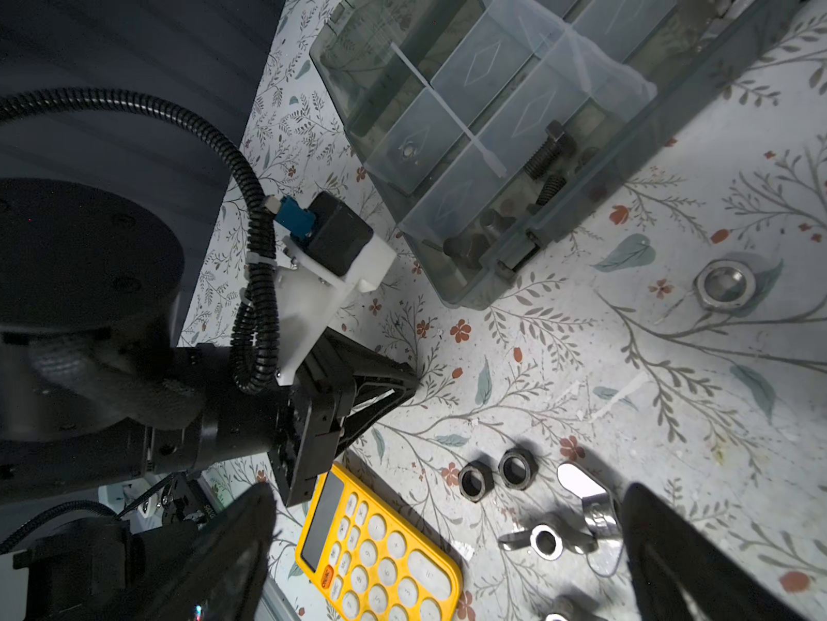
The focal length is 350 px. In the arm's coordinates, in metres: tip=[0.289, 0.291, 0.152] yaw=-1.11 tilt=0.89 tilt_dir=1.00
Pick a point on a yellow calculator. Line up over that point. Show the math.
Yellow calculator: at (379, 570)
Spot straight below the gripper: (569, 445)
Error right in the picture ≈ -0.139 m
Error up in the picture ≈ -0.085 m
Picture right, in the arm's axes = (cos(yaw), sin(yaw)) = (cos(-1.11), sin(-1.11)) = (0.445, -0.896)
Picture up, in the arm's axes = (-sin(yaw), cos(yaw)) = (0.896, 0.445)
Move = error right · picture right + error up · picture up = -0.139 · (0.445, -0.896) + (-0.085) · (0.896, 0.445) = (-0.138, 0.087) m
Target = tip + move = (0.289, 0.291) + (-0.138, 0.087) = (0.151, 0.378) m
Length of the move = √((-0.138)² + 0.087²) = 0.163 m
Already lined up (within 0.02 m)? 0.163 ≥ 0.02, so no
